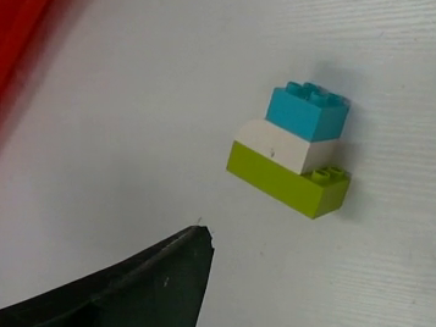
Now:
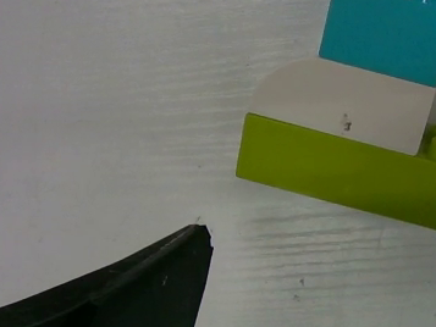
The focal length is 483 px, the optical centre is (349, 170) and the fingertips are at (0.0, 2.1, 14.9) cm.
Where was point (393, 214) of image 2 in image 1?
[289, 204]
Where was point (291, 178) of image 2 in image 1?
[247, 175]
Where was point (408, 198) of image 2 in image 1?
[295, 196]
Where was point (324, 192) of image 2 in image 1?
[260, 185]
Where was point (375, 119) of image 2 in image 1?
[284, 153]
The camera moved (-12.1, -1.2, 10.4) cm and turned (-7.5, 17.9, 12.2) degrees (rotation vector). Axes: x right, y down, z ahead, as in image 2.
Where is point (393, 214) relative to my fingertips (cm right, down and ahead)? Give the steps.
Same point in image 1: (289, 204)
Lens distortion: small
With the camera's turn undone = (289, 204) rotated by (7.5, -17.9, -12.2) degrees = (128, 171)
Parallax in x = 128 - 393 = -265 px
Pixels from centre = 128 - 349 = -221 px
Depth = (focal length * move right - pixels from centre * move ahead) / parallax = (483 * (-12.1) - (-221) * 10.4) / (-265) = (-5844.3 - (-2298.4)) / (-265) = -3545.9 / (-265) = 13.4 cm
Right of the camera = (x - centre x) * depth / focal length = (393 - 349) * 13.4 / 483 = 1.2 cm
Down from the camera = (y - centre y) * depth / focal length = (214 - 170) * 13.4 / 483 = 1.2 cm
Offset = (right, down, depth) - fingertips = (1.2, 1.2, 13.4) - (0.0, 2.1, 14.9) = (1.2, -0.9, -1.5) cm
Would the fingertips close on that exact spot? maybe
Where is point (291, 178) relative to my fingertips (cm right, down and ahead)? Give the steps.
Same point in image 1: (247, 175)
Lens distortion: small
With the camera's turn undone = (247, 175) rotated by (7.5, -17.9, -12.2) degrees = (69, 150)
Parallax in x = 69 - 291 = -222 px
Pixels from centre = 69 - 349 = -280 px
Depth = (focal length * move right - pixels from centre * move ahead) / parallax = (483 * (-12.1) - (-280) * 10.4) / (-222) = (-5844.3 - (-2912)) / (-222) = -2932.3 / (-222) = 13.2 cm
Right of the camera = (x - centre x) * depth / focal length = (291 - 349) * 13.2 / 483 = -1.6 cm
Down from the camera = (y - centre y) * depth / focal length = (178 - 170) * 13.2 / 483 = 0.2 cm
Offset = (right, down, depth) - fingertips = (-1.6, 0.2, 13.2) - (0.0, 2.1, 14.9) = (-1.6, -1.9, -1.7) cm
Would the fingertips close on that exact spot? no
